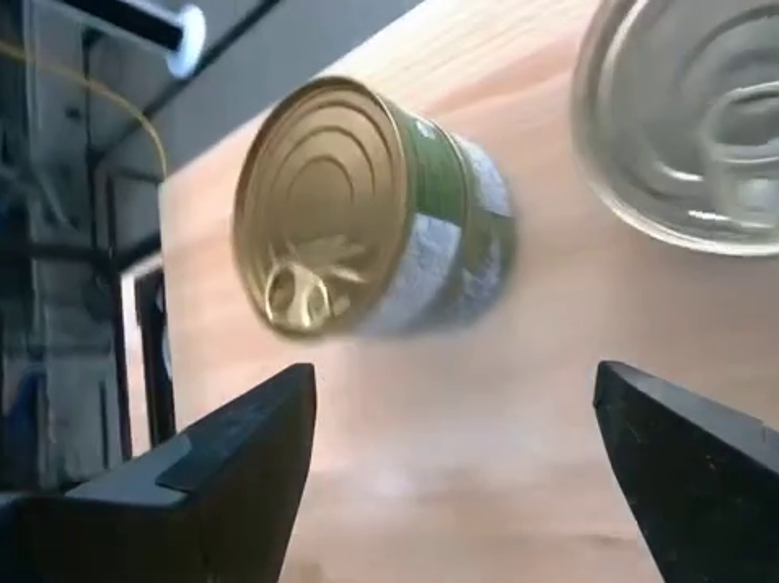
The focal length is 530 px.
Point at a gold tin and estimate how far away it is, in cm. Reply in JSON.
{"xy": [354, 212], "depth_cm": 15.9}
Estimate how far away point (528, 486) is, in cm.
19.0
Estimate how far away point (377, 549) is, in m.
0.23
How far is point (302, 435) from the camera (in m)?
0.09
